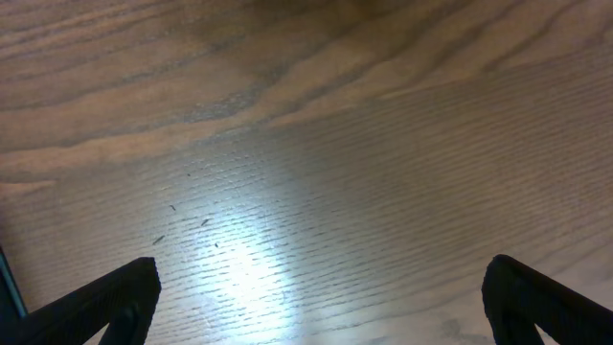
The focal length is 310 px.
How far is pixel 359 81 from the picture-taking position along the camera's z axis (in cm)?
19.2

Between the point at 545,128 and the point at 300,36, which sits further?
the point at 545,128

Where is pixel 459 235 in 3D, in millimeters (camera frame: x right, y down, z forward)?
(113, 46, 224)

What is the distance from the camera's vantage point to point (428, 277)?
0.759 ft

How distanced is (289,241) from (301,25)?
0.139 metres

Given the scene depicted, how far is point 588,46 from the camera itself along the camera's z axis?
7.65 inches

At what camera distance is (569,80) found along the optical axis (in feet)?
0.654

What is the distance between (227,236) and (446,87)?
17.4 centimetres

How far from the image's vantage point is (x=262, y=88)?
190 mm

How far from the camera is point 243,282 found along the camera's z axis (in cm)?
22.4

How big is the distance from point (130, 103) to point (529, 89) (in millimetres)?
252

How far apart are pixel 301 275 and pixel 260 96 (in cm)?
12.9

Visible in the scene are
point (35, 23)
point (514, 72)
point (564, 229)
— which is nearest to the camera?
point (35, 23)

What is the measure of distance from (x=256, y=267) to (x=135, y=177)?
101 mm

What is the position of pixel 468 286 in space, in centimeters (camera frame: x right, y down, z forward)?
(12.6, 8.8, 23.6)

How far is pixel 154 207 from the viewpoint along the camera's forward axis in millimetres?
205

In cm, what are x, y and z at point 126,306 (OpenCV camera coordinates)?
(-4.6, 3.5, 8.0)

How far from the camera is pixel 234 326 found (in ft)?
0.764

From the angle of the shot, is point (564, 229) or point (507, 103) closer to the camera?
point (507, 103)

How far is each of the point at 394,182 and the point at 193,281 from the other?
0.157m

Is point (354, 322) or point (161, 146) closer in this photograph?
point (161, 146)

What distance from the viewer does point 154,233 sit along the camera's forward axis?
0.210m

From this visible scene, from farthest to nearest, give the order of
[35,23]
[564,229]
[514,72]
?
[564,229] > [514,72] > [35,23]
